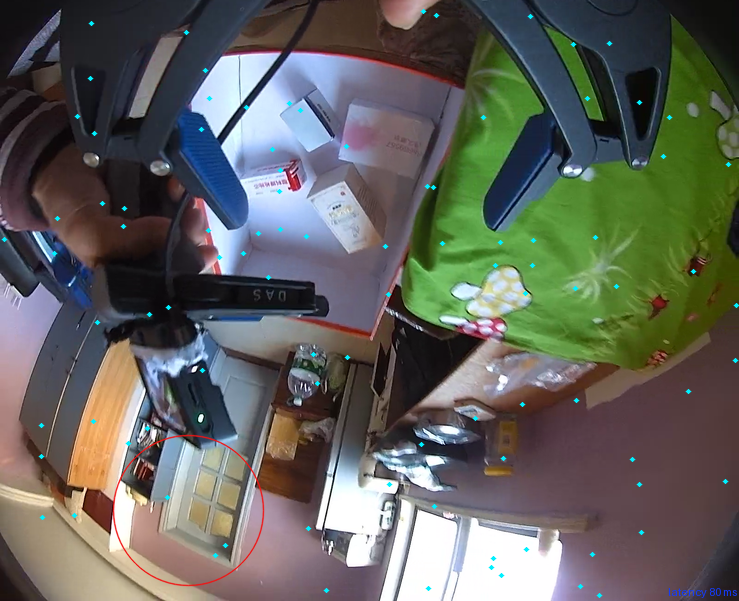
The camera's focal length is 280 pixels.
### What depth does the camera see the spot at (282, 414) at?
~2.129 m

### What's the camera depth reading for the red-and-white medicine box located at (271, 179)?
~0.299 m

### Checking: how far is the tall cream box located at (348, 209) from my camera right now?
~0.300 m

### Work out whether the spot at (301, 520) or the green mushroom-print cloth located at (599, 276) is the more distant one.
the spot at (301, 520)

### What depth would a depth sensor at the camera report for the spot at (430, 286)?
~0.250 m

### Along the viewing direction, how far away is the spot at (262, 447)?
~2.032 m

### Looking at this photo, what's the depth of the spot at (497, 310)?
~0.256 m

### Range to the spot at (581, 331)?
~0.249 m

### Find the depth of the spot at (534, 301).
~0.235 m

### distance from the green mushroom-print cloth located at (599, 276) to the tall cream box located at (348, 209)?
~0.264 m

